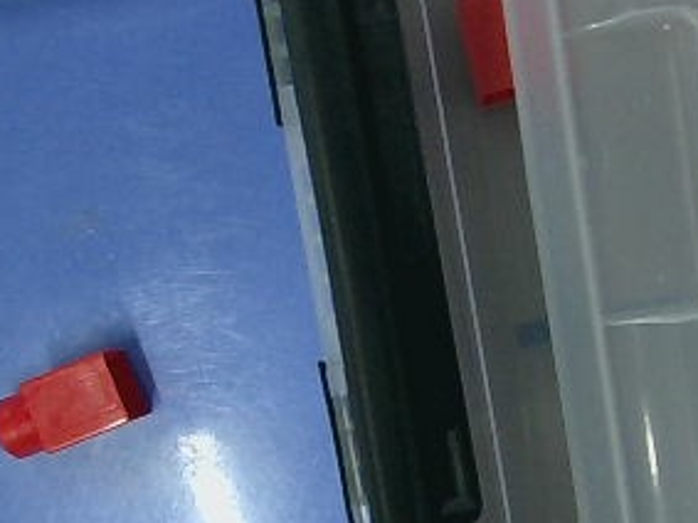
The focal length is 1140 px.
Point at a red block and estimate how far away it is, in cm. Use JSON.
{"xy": [94, 393], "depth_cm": 47.0}
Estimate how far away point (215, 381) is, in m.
0.49
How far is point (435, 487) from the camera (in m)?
0.33
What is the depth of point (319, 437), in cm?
49.7
